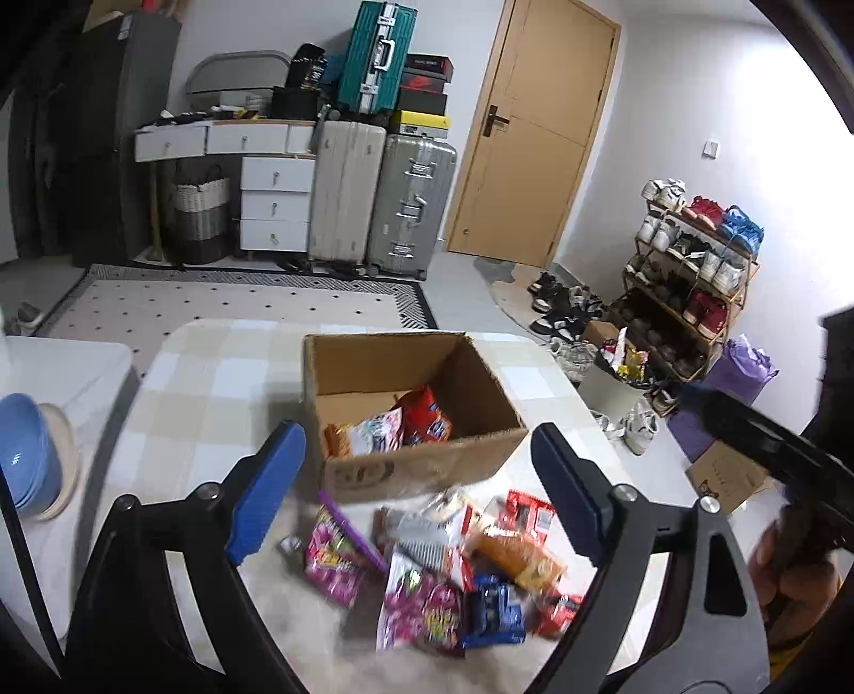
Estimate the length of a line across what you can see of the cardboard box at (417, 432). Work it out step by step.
Physical span ≈ 21.5 cm
Edge pixels: (409, 333), (422, 494)
Span in the image = sqrt((422 - 409)^2 + (494 - 333)^2) = 162 px
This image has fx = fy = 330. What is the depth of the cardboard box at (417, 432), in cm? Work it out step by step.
Depth = focal length * physical span / span in the image = 330 * 21.5 / 162 = 43.8 cm
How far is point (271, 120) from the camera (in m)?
1.413
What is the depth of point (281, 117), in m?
1.453
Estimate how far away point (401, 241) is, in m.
2.047
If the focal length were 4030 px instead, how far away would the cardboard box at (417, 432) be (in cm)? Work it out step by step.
Depth = focal length * physical span / span in the image = 4030 * 21.5 / 162 = 534.8 cm
